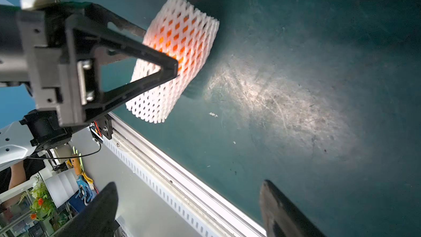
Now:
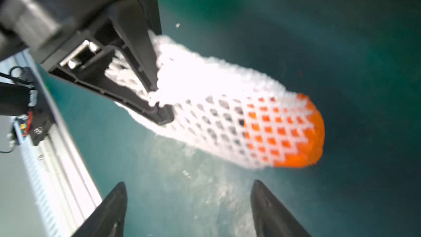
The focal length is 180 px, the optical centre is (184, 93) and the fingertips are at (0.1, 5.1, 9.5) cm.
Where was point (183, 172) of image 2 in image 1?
[209, 114]
